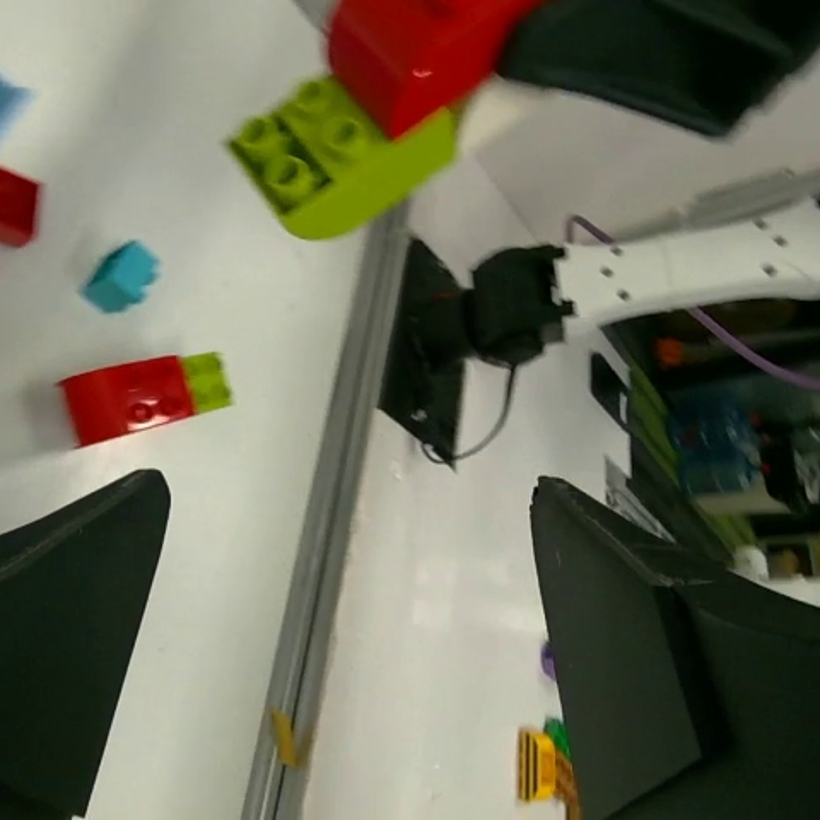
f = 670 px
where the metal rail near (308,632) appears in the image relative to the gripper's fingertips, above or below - Below
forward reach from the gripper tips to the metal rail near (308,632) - 3.8 inches
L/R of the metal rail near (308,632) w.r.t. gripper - Left
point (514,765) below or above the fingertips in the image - Below
